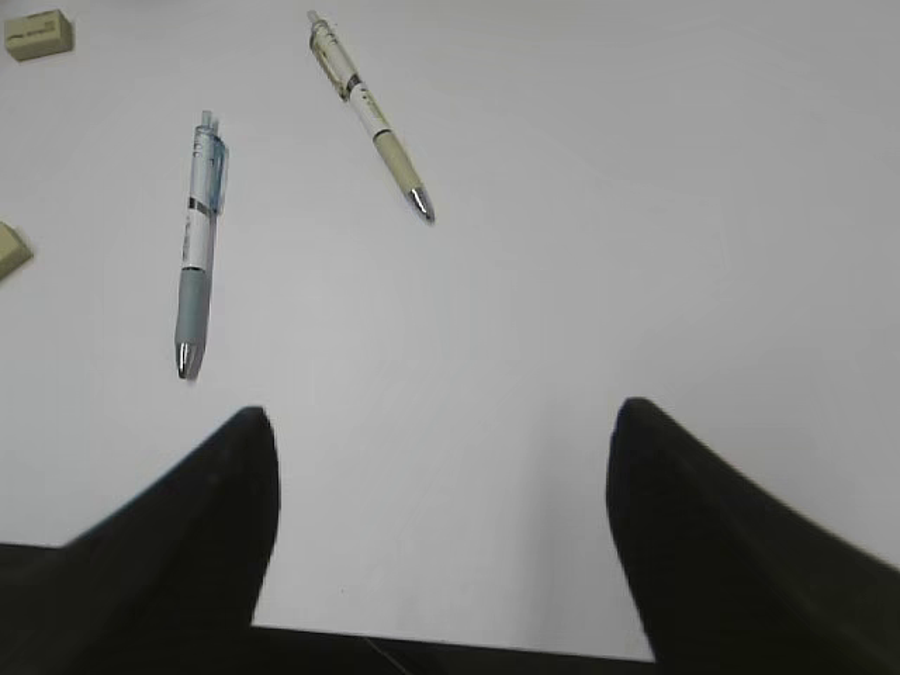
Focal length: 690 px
Trading the positions of the blue pen at pixel (194, 246) and the beige pen at pixel (369, 117), which of them, the beige pen at pixel (369, 117) or the blue pen at pixel (194, 246), moves to the left?

The beige pen.

Suppose I flip the picture like a mirror. Where does the blue pen at pixel (194, 246) land relative to the beige pen at pixel (369, 117): left or right?

Right.

Trimming the image from the top edge downward, which of the blue pen at pixel (194, 246) or the beige pen at pixel (369, 117) stays visible longer?

The blue pen.

